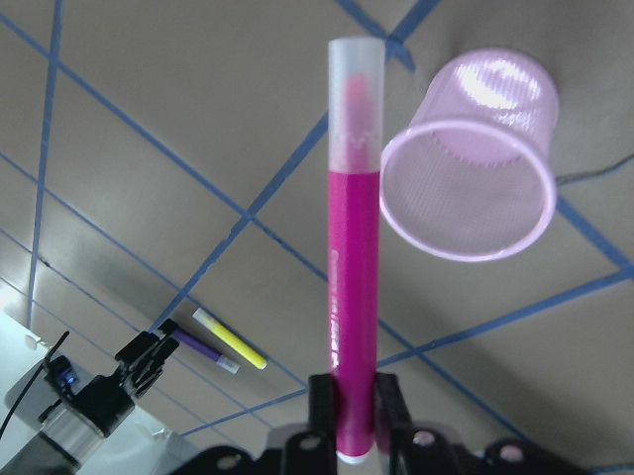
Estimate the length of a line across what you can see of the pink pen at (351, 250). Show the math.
Real span ≈ 1.4 cm
Edge pixels: (328, 250), (377, 250)
Span in the image = 377 - 328 = 49 px
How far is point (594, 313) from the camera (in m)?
0.375
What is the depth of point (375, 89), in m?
0.121
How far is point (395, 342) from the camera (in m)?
0.522
